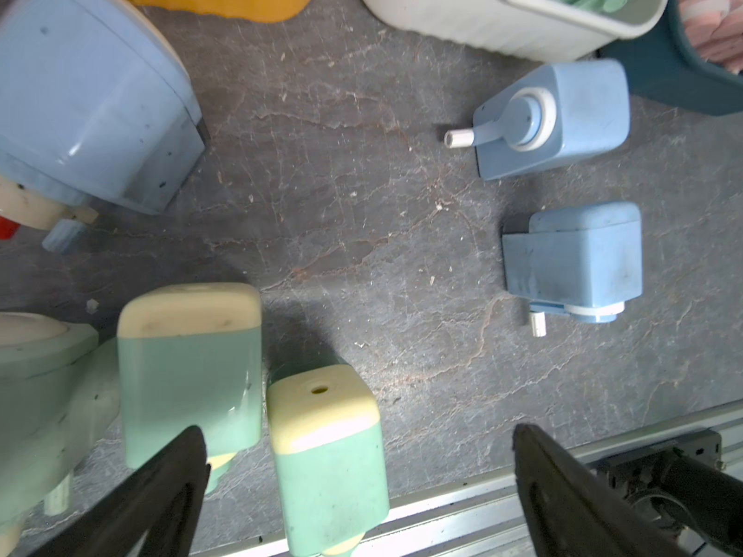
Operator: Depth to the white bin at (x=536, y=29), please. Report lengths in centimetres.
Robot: 21.8 cm
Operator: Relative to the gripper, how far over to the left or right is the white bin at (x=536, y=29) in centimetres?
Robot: Right by 12.6 cm
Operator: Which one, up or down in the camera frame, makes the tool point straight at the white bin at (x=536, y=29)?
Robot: Up
